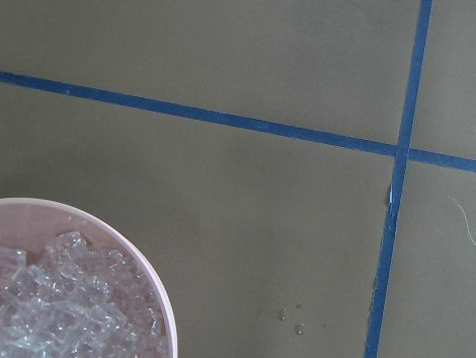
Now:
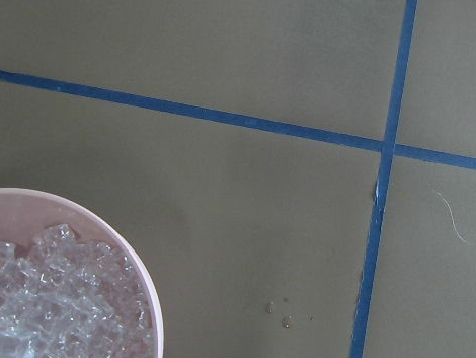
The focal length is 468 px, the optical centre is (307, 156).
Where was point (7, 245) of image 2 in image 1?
[18, 253]
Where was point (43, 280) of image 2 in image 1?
[55, 288]
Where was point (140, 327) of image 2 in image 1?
[153, 334]
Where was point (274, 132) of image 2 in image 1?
[287, 136]
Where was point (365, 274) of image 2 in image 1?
[378, 281]
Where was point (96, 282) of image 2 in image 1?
[108, 290]
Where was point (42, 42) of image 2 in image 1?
[50, 44]
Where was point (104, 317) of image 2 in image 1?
[117, 326]
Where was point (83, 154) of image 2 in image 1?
[93, 159]
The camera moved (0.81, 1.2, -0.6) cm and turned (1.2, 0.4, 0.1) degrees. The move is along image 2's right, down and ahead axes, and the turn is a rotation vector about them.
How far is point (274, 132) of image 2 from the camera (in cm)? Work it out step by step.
Match in image 1: (287, 136)
Lens distortion: small
Corrected for the turn = (287, 136) rotated by (-1.2, -0.4, -0.1) degrees = (284, 146)
Parallax in y = 146 - 132 = 14 px
Pixels from centre = 146 - 156 = -10 px
Depth = (focal length * move down - pixels from centre * move ahead) / parallax = (468 * 1.2 - (-10) * (-0.6)) / 14 = (561.6 - 6) / 14 = 555.6 / 14 = 39.7 cm
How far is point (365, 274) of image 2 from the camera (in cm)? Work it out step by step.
Match in image 1: (378, 281)
Lens distortion: small
Corrected for the turn = (378, 281) rotated by (-1.2, -0.4, -0.1) degrees = (375, 291)
Parallax in y = 291 - 274 = 17 px
Pixels from centre = 291 - 156 = 135 px
Depth = (focal length * move down - pixels from centre * move ahead) / parallax = (468 * 1.2 - 135 * (-0.6)) / 17 = (561.6 - (-81)) / 17 = 642.6 / 17 = 37.8 cm
